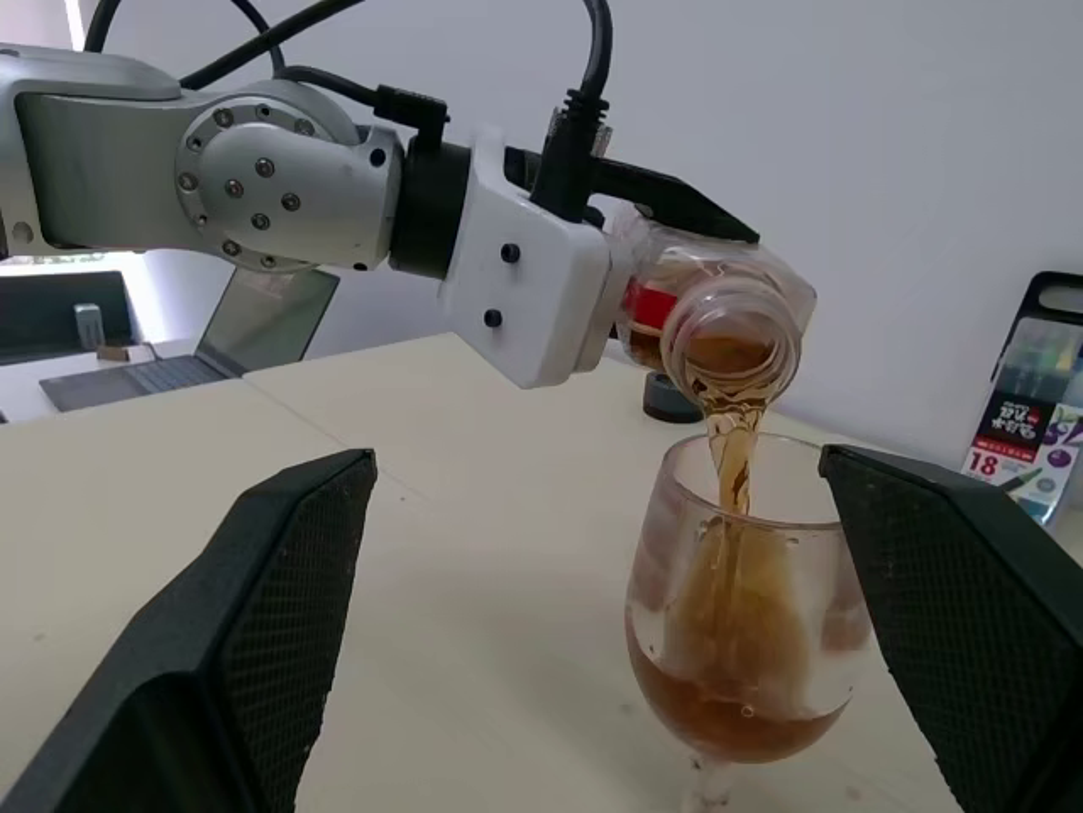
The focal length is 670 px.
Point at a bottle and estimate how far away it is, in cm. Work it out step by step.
Location: (716, 314)
Opposite edges: (625, 293), (799, 344)
Size in pixels = √((799 - 625)² + (344 - 293)²) = 181 px
Actual size ≈ 5.5 cm
Depth = focal length × actual size / size in pixels = 670 × 5.5 / 181 = 20.4 cm
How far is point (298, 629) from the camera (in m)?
0.071
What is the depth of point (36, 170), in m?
0.202
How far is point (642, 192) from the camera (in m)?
0.231
